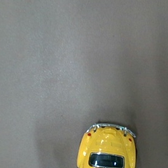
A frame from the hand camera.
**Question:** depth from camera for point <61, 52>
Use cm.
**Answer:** 20.6 centimetres

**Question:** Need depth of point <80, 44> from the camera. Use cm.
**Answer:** 20.4 centimetres

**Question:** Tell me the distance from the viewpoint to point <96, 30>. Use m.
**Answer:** 0.203 metres

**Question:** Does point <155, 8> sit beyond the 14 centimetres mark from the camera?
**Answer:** yes

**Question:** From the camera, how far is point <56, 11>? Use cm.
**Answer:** 20.7 centimetres

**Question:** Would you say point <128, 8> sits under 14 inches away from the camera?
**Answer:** yes

